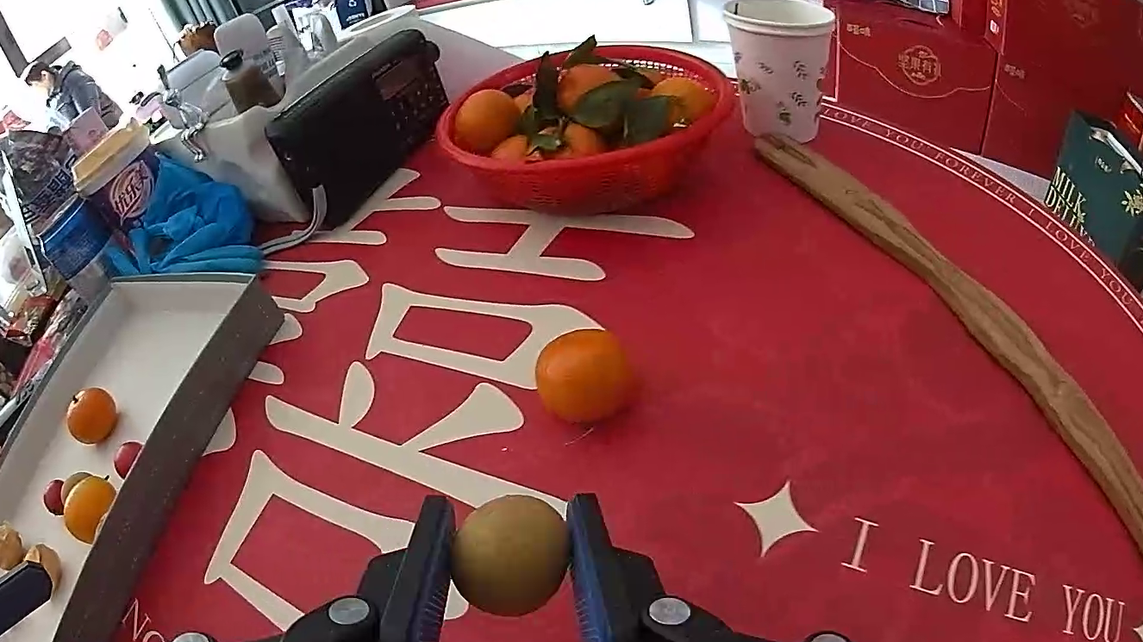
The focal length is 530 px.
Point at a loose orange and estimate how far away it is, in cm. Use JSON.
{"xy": [583, 376], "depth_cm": 17.7}
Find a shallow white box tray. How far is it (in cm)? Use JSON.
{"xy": [161, 337], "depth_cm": 32.1}
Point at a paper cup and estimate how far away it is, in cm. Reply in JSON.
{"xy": [779, 65], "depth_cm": 23.5}
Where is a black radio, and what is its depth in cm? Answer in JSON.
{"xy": [368, 117], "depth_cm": 32.6}
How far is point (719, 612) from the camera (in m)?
0.142
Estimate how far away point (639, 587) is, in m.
0.086
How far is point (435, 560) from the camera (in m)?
0.095
